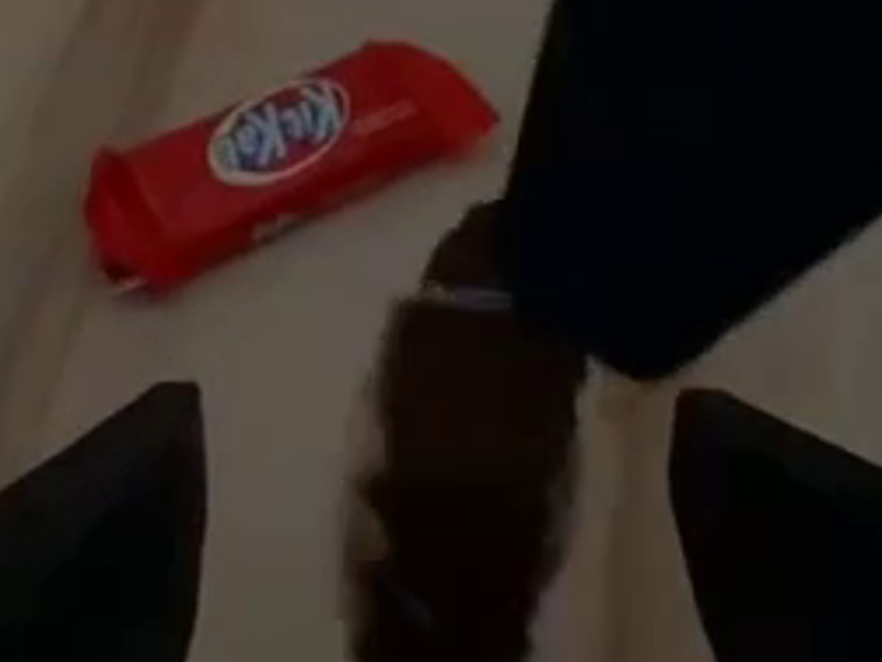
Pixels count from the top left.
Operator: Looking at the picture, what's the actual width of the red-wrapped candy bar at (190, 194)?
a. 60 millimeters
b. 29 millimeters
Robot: b.
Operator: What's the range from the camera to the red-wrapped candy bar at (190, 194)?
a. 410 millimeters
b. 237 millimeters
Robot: b.
